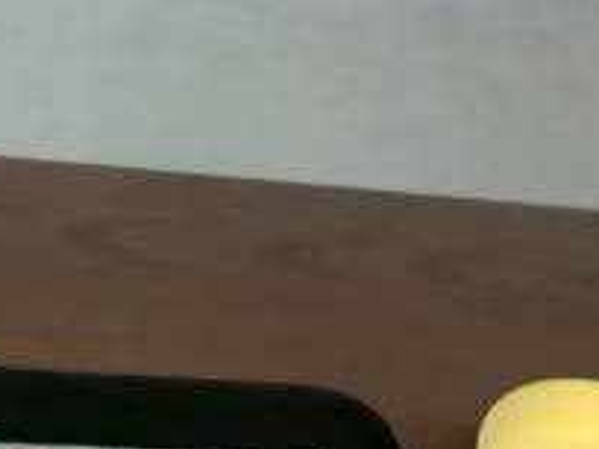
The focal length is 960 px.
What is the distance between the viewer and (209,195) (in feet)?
2.00

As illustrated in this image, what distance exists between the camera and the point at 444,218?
25.80 inches

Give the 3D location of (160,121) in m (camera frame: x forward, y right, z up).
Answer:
(0.608, -0.089, 0.065)

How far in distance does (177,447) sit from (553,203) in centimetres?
43.6

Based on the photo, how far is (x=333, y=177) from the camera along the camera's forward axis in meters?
0.66

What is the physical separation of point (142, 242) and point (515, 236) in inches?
9.90

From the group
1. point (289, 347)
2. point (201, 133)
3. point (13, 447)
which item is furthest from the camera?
point (201, 133)

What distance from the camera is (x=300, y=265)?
0.55 metres

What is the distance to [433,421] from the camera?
1.453 feet

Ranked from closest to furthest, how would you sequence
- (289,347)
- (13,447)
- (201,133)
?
1. (13,447)
2. (289,347)
3. (201,133)

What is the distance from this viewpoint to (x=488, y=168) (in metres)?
0.69

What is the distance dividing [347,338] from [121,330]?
0.11 m

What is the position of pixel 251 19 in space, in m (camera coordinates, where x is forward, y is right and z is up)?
(0.596, -0.032, 0.124)

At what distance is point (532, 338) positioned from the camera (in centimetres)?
53.6

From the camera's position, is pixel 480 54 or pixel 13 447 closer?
pixel 13 447

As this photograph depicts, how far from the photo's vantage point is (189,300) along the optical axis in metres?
0.48

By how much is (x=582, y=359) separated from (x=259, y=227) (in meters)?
0.19

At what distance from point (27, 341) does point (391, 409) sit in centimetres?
16.5

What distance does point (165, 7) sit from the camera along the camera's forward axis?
0.58 meters

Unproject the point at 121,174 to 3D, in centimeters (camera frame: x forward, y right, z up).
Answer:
(60.8, -11.4, 3.2)

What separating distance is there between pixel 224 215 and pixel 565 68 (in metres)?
0.24
